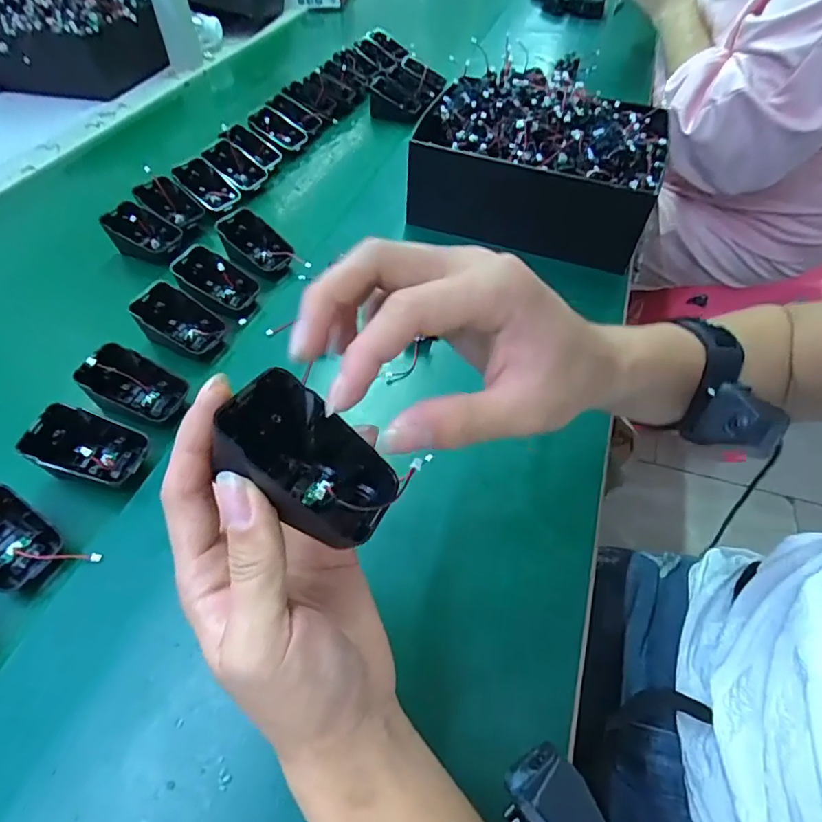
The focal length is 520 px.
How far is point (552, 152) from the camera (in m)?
0.487
